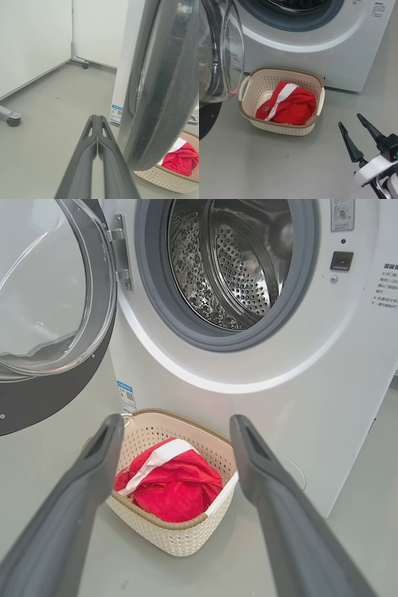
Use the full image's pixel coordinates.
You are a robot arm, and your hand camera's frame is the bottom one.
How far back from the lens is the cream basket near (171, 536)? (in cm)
Approximately 40.4 centimeters
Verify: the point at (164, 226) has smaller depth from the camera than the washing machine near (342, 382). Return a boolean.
False
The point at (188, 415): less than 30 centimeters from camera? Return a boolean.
False
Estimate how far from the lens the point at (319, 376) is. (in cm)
Approximately 40.8 centimeters
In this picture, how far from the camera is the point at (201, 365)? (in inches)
Approximately 21.1 inches
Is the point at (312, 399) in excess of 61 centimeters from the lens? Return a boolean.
False
